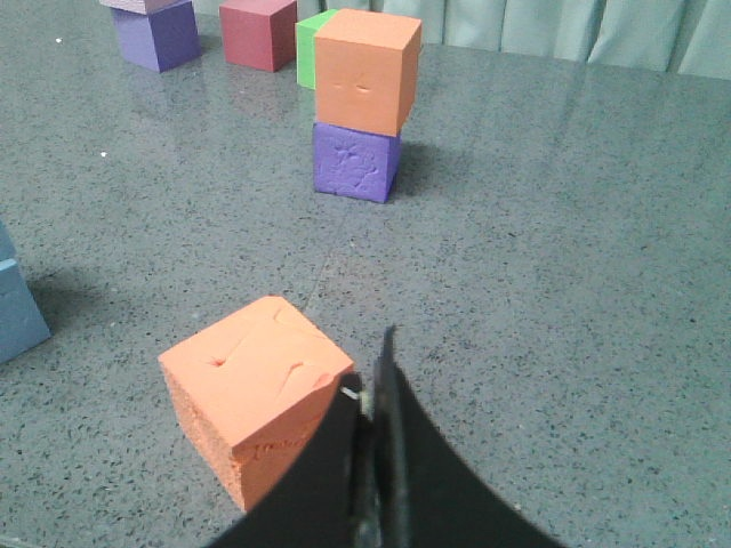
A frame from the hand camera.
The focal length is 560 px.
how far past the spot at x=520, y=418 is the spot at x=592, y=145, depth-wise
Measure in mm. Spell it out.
two hundred twenty-two millimetres
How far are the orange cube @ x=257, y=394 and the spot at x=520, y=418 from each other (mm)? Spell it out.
one hundred forty-five millimetres
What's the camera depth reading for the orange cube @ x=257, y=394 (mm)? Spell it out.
two hundred thirty-three millimetres
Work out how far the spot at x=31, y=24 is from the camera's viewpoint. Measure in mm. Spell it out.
six hundred eighty-nine millimetres
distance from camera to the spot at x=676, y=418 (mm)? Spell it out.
three hundred two millimetres
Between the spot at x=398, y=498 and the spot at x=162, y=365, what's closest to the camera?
the spot at x=398, y=498
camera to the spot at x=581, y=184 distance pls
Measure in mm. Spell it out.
four hundred seventy-one millimetres
